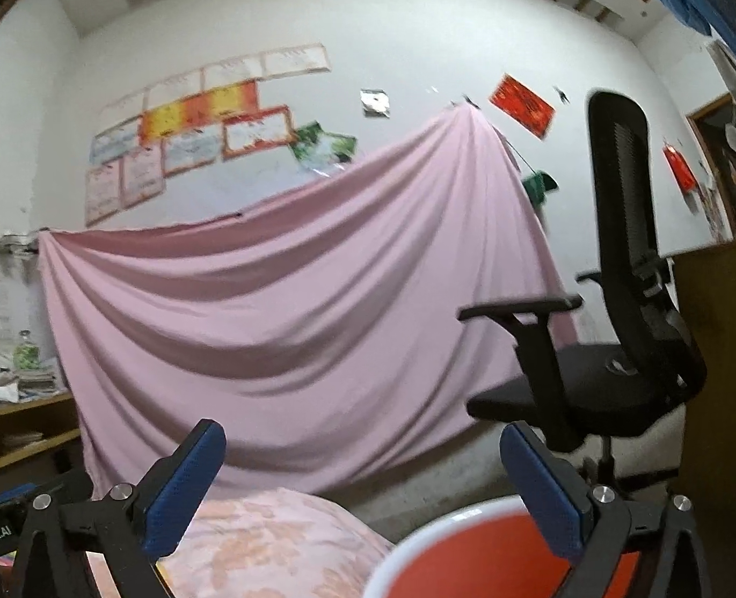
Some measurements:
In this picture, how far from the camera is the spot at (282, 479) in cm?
It's 88.9 centimetres away.
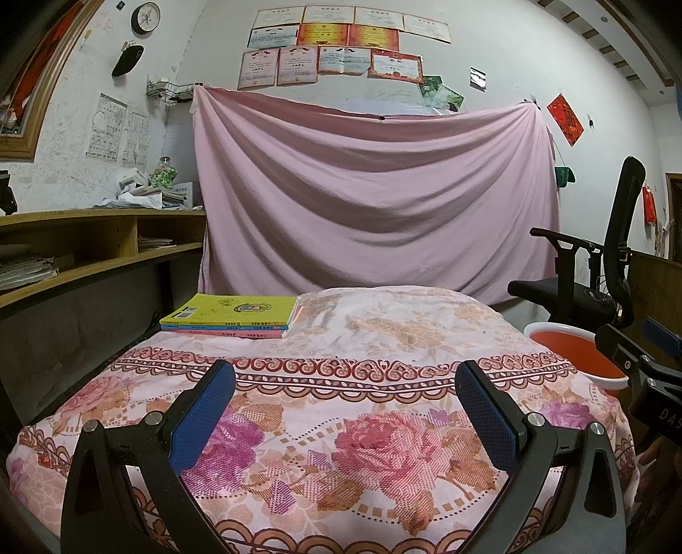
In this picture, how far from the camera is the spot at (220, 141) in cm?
It's 92.2 centimetres away.
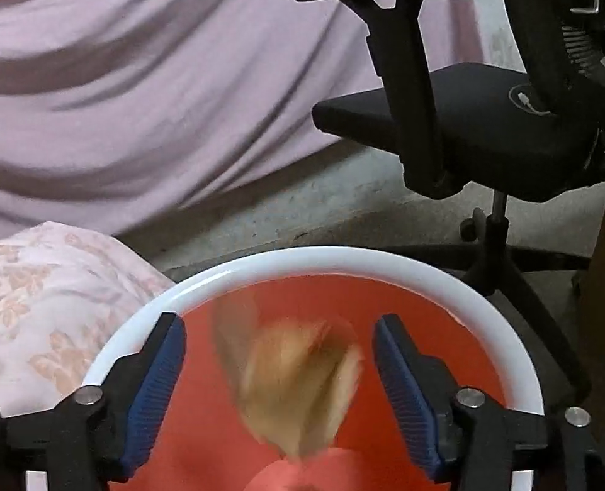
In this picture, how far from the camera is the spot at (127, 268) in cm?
It's 35.9 centimetres away.
